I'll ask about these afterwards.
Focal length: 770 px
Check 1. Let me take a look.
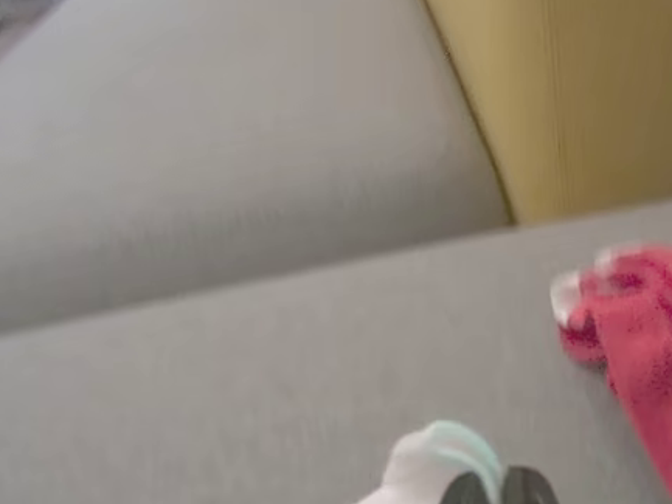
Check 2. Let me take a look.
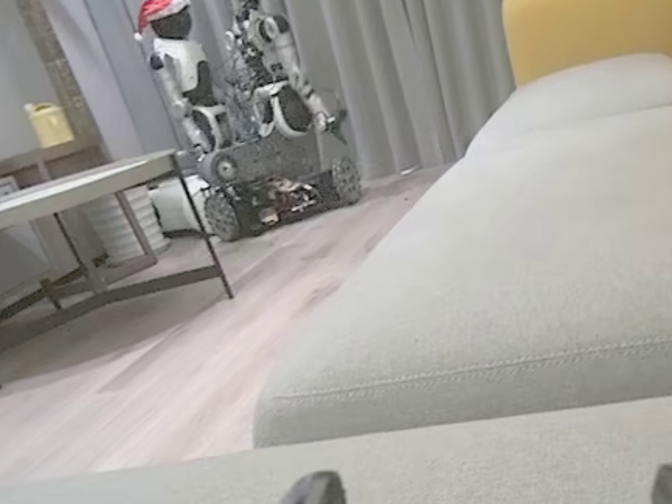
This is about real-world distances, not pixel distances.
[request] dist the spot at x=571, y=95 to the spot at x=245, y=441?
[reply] Roughly 1252 millimetres.
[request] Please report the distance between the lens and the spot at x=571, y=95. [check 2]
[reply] Roughly 2072 millimetres.
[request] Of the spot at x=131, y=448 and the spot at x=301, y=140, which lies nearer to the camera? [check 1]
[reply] The spot at x=131, y=448.
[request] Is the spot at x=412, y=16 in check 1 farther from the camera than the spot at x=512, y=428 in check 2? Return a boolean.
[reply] True
